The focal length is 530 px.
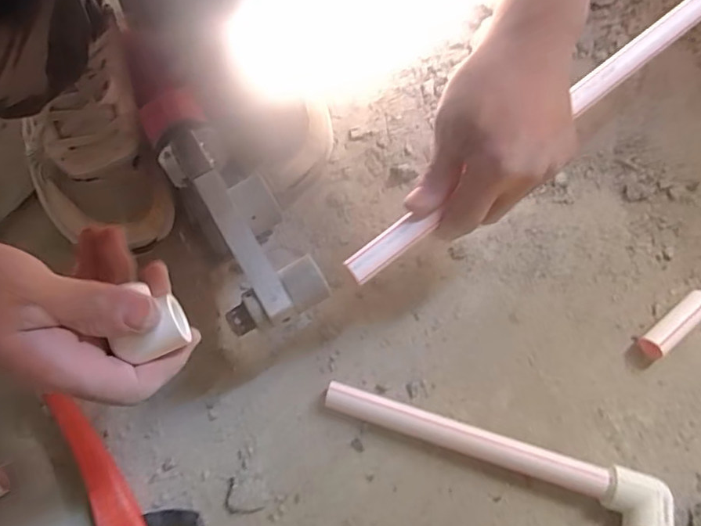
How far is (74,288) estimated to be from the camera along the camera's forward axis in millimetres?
255

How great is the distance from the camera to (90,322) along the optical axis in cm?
25.5

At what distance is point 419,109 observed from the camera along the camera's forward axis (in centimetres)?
52.5

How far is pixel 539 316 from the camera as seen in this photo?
0.449m

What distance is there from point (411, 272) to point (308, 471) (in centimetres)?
18.7

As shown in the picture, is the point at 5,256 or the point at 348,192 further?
the point at 348,192

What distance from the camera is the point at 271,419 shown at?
40.9 centimetres

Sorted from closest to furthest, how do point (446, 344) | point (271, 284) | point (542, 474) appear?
point (271, 284), point (542, 474), point (446, 344)

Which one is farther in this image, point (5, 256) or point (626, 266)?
point (626, 266)

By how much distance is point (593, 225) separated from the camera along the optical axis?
1.596 feet

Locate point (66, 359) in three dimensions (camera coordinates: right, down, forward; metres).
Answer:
(-0.140, 0.048, 0.248)

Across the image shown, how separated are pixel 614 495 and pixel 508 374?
4.17 inches

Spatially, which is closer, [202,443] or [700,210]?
[202,443]

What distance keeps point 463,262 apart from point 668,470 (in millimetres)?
213

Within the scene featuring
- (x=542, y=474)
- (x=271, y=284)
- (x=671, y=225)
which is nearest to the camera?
(x=271, y=284)

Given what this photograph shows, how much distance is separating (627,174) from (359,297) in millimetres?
271

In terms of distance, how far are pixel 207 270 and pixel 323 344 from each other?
0.120 meters

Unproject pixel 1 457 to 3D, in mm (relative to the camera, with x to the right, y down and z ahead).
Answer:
(-274, 152, 388)

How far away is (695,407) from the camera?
42.4cm

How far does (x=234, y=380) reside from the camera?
42.1cm

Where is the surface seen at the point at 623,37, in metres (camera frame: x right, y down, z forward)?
(0.270, -0.225, 0.568)

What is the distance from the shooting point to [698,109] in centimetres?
55.2

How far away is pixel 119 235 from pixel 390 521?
0.275 metres
